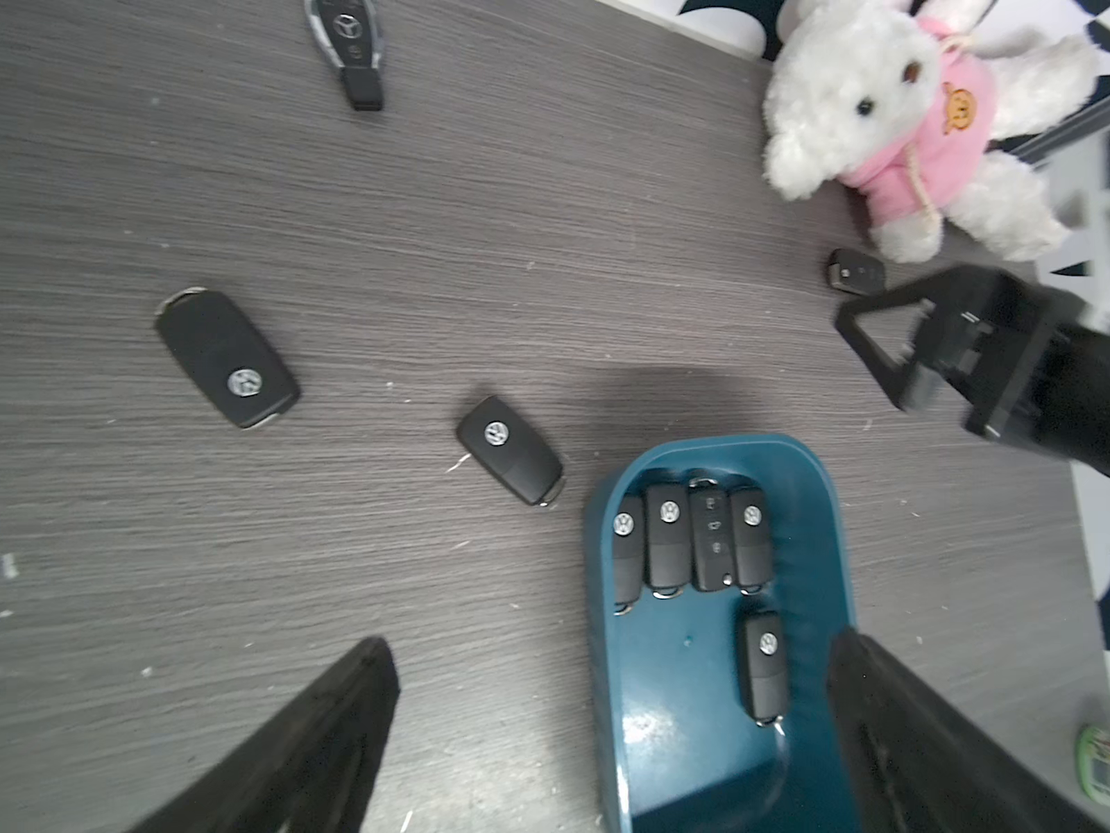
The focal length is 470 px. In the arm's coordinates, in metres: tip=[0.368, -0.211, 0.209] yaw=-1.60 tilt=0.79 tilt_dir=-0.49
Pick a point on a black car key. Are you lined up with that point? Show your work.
Black car key: at (217, 345)
Going straight down, the gripper lands at: (468, 567)
Offset right in the picture ≈ -0.126 m
Offset up in the picture ≈ 0.103 m
Picture right, in the arm's axes = (cos(yaw), sin(yaw)) = (cos(-1.60), sin(-1.60)) = (-0.029, -1.000)
Picture up, in the arm's axes = (-sin(yaw), cos(yaw)) = (1.000, -0.029)
Move = offset right × picture right + offset up × picture up = -0.126 × (-0.029, -1.000) + 0.103 × (1.000, -0.029) = (0.107, 0.123) m
Target = tip + move = (0.368, -0.211) + (0.107, 0.123) = (0.475, -0.088) m
Length of the move = √(0.107² + 0.123²) = 0.163 m
Lined up (within 0.02 m)? 0.163 ≥ 0.02, so no
